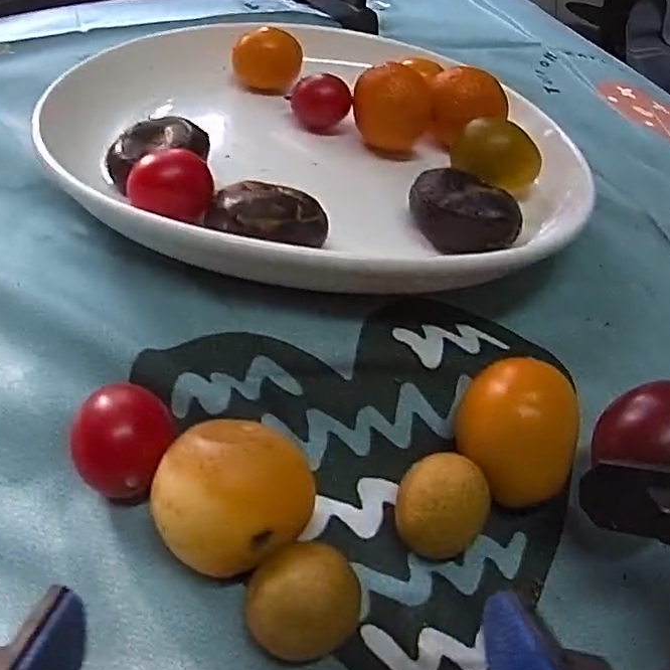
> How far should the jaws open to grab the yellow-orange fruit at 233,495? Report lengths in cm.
3.9 cm.
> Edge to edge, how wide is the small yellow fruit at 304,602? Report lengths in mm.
27 mm.
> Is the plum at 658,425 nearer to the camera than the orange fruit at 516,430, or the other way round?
The plum.
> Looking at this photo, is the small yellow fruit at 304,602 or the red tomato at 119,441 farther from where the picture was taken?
The red tomato.
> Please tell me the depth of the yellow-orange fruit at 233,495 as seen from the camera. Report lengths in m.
0.137 m.
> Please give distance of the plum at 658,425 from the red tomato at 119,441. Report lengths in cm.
13.6 cm.
